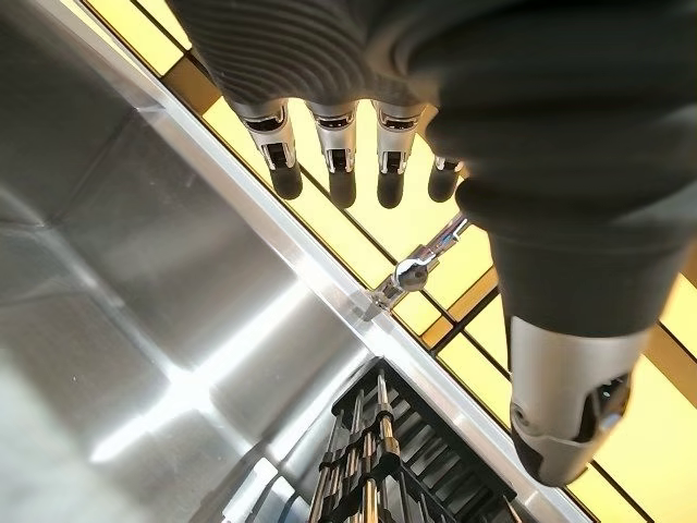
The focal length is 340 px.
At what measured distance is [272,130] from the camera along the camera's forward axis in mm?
115

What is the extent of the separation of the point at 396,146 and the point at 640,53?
11.7 cm

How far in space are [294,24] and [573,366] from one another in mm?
74

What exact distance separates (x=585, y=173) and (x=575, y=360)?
3.6 cm

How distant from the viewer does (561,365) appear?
6.4 centimetres

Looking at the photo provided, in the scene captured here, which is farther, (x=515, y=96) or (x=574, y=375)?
(x=574, y=375)

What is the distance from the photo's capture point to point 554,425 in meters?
0.08

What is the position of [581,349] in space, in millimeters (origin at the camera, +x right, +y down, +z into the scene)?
(39, 12, 60)

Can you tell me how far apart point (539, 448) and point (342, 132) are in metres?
0.13

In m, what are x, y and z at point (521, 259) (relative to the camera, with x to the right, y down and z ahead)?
(0.026, -0.003, 0.054)

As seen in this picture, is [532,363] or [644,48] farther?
[532,363]

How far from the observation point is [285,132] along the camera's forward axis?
0.12 m

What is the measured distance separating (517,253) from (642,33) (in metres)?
0.03

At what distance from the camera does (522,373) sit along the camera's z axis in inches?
2.85

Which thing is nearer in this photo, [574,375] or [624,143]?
[624,143]

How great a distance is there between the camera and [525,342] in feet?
0.22

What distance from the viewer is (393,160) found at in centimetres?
15.3

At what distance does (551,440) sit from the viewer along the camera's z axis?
0.08 metres

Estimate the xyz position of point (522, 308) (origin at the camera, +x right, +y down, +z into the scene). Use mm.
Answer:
(30, 5, 61)

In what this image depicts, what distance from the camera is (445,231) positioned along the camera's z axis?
368mm
